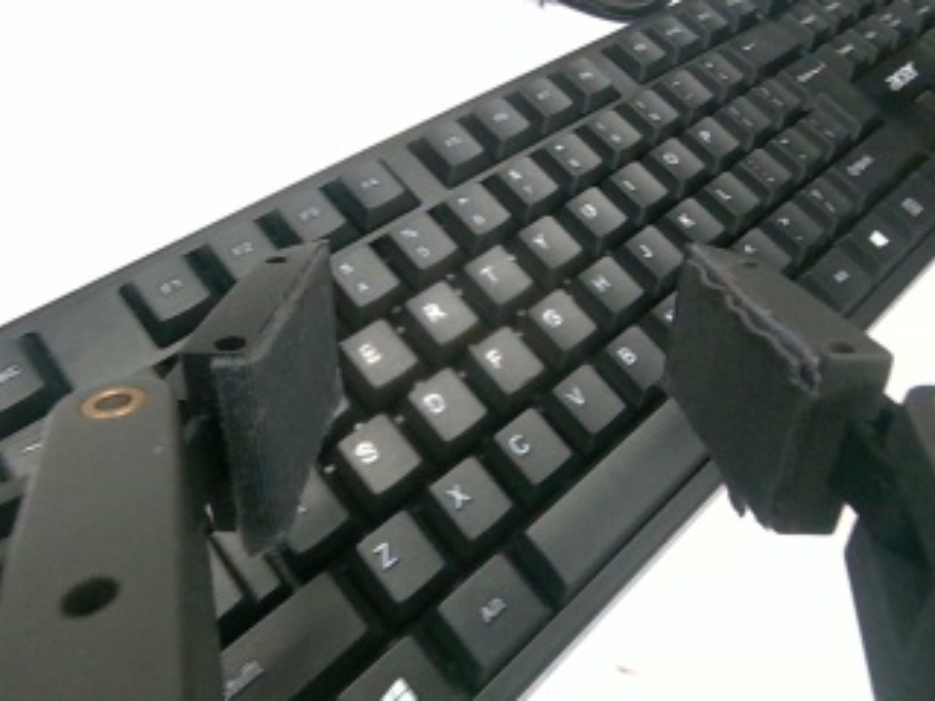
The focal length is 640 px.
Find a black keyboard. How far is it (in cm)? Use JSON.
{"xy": [799, 132], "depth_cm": 20.8}
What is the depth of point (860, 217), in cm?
20.3
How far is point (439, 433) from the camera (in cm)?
13.8
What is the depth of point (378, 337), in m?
0.146
